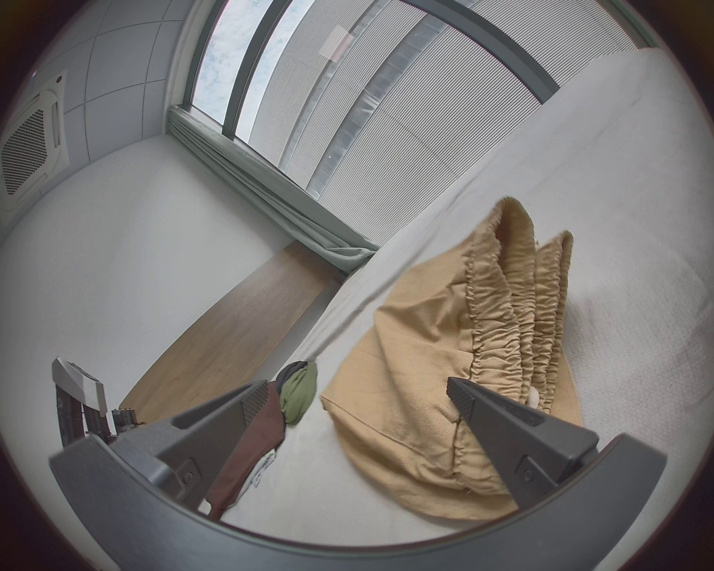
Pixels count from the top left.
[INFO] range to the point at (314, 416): 28.1 cm.
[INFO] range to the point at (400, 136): 81.9 cm.
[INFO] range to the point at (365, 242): 118.3 cm.
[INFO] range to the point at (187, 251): 91.2 cm.
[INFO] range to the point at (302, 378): 39.9 cm.
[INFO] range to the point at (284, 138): 104.9 cm.
